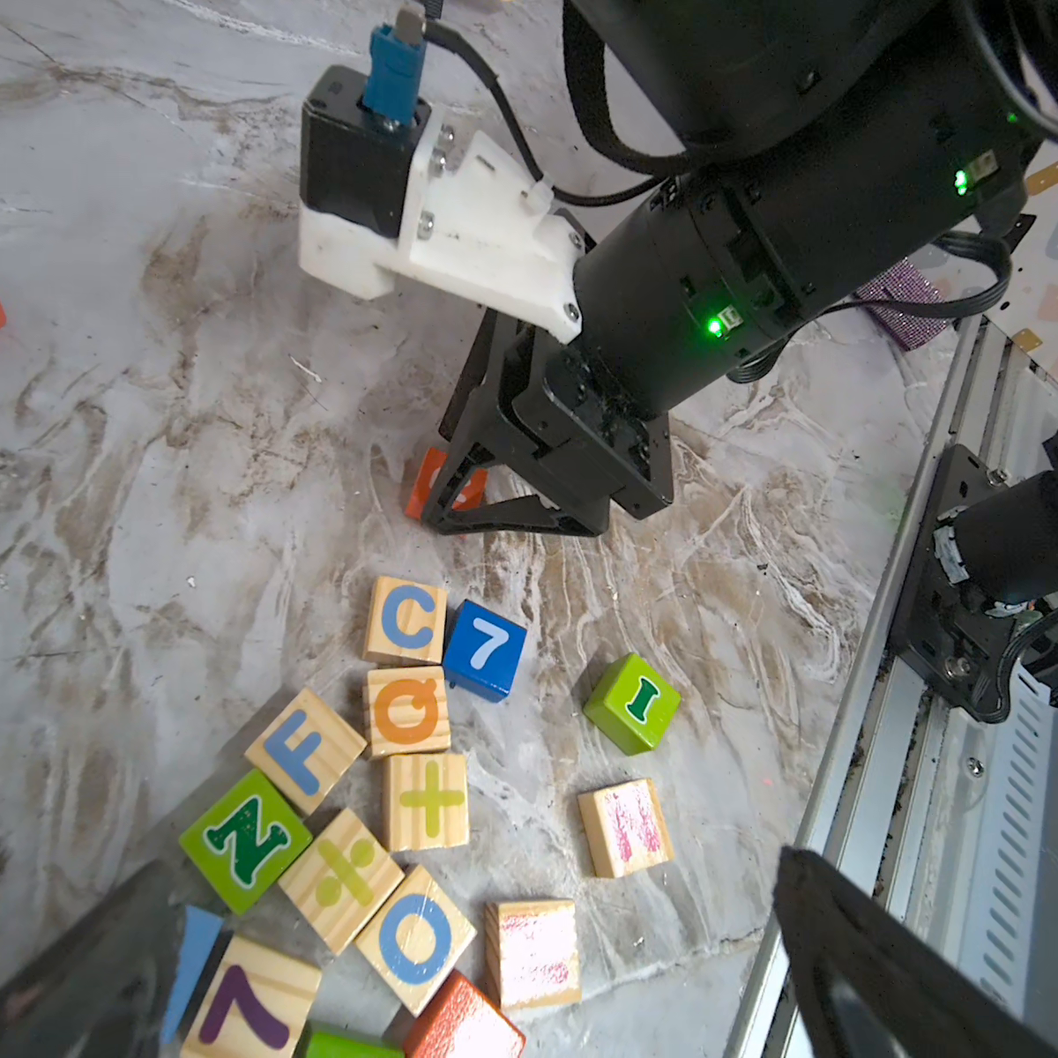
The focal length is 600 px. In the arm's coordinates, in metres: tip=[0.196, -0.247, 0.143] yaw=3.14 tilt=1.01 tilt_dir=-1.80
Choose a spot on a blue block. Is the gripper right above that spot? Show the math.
Blue block: pixel (480, 666)
Spot straight below the gripper: (362, 890)
Gap right in the image: about 0.040 m
Gap up in the image: about 0.073 m
Image right, in the arm's axes = (cos(yaw), sin(yaw)) = (cos(3.14), sin(3.14)) = (-1.000, 0.002)
Image up, in the arm's axes = (-sin(yaw), cos(yaw)) = (-0.002, -1.000)
Move = gap right * image right + gap up * image up = 0.040 * (-1.000, 0.002) + 0.073 * (-0.002, -1.000) = (-0.040, -0.073) m
Goal = tip + move = (0.196, -0.247) + (-0.040, -0.073) = (0.156, -0.320) m
Length of the move = sqrt((-0.040)^2 + (-0.073)^2) = 0.083 m
Lined up (within 0.02 m)? 0.083 >= 0.02, so no
